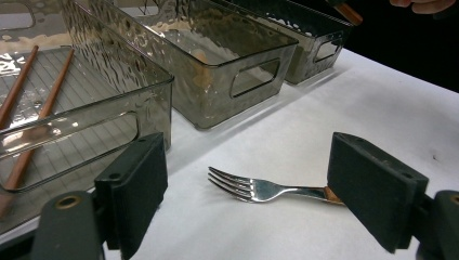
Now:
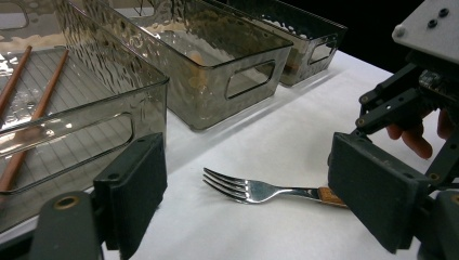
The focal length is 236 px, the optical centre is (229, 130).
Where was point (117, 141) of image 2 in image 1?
[122, 140]
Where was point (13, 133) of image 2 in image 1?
[21, 132]
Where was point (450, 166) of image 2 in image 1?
moved
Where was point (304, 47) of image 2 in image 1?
[310, 44]
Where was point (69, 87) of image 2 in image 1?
[75, 86]
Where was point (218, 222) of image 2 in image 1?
[223, 221]
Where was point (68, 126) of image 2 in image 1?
[74, 125]
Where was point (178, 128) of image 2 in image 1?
[183, 127]
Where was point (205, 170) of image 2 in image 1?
[210, 169]
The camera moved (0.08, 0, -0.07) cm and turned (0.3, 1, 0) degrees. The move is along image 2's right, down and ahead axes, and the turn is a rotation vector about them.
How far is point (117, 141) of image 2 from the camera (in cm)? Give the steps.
Same point in image 1: (122, 140)
Lens distortion: small
With the camera's turn undone = (122, 140) rotated by (-0.3, -1, 0) degrees = (117, 141)
Parallax in x = 117 − 117 = 0 px, too small to triangulate
Depth ≈ 22.0 cm
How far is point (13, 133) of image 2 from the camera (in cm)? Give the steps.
Same point in image 1: (21, 132)
Lens distortion: small
With the camera's turn undone = (21, 132) rotated by (-0.3, -1, 0) degrees = (14, 133)
Parallax in x = 14 − 13 = 1 px, too small to triangulate
Depth ≈ 11.6 cm
